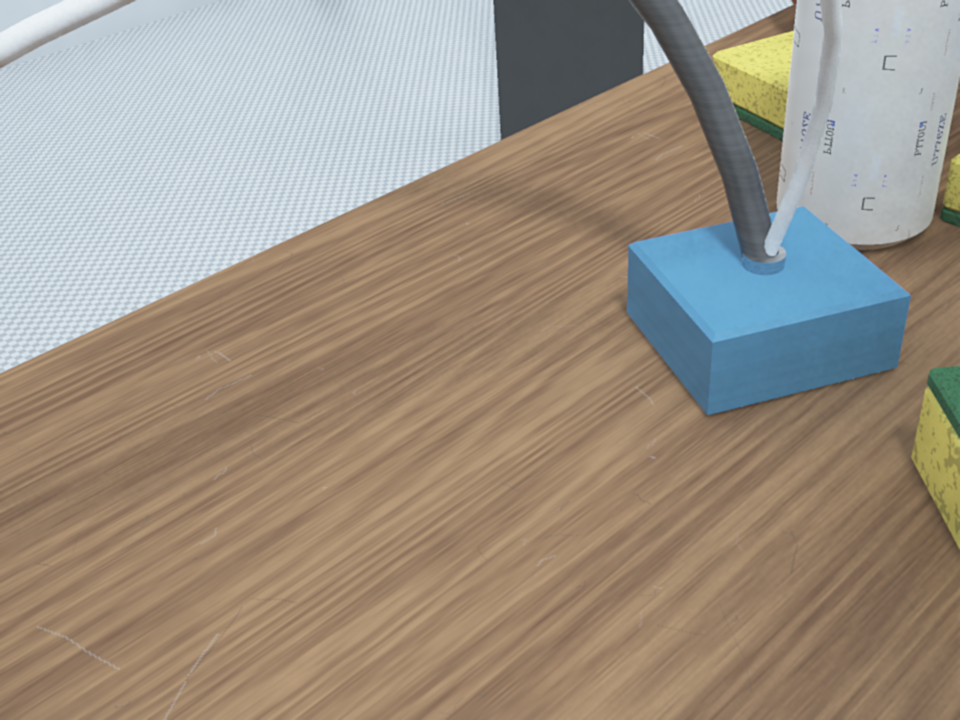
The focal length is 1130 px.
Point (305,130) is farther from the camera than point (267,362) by 2.381 m.
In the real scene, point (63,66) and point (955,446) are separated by 3.371 m, point to point.
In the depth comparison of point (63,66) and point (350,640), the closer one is point (350,640).
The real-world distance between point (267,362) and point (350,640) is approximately 0.145 m.
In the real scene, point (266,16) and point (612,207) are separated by 3.274 m, point to point.
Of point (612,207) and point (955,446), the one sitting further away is point (612,207).
